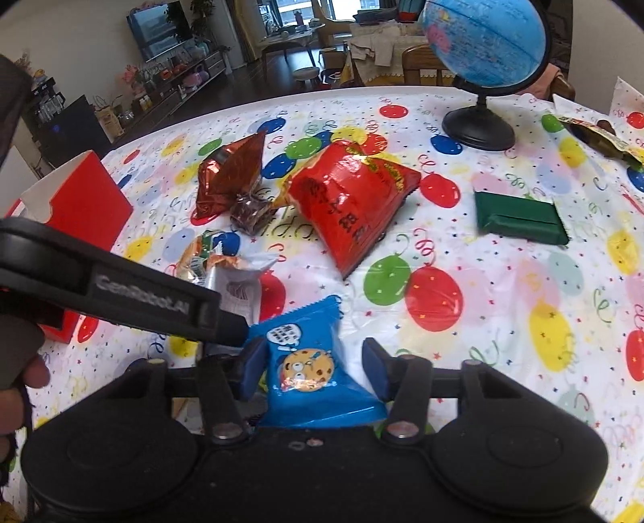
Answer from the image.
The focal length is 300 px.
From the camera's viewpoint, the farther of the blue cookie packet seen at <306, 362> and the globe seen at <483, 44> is the globe.
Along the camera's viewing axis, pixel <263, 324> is one hundred seventy millimetres out.
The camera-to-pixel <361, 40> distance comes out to one thousand three hundred twenty-eight millimetres.
